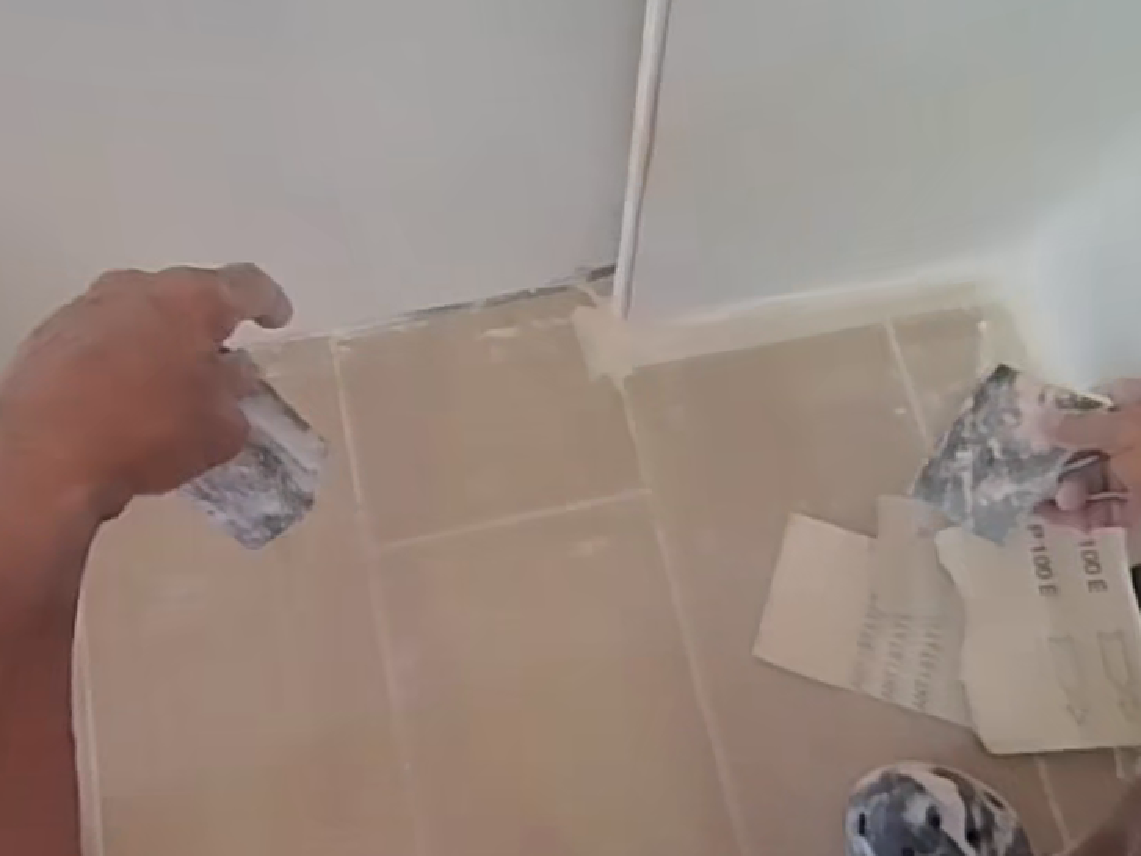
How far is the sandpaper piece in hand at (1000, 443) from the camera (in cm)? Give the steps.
Edge pixels: (1064, 387), (966, 531)
Real span ~ 10.5 cm
Apparent span = sqrt((1064 - 966)**2 + (531 - 387)**2) = 174 px
Focal length ~ 950 px
Depth = focal length * real span / apparent span = 950 * 10.5 / 174 = 57.3 cm
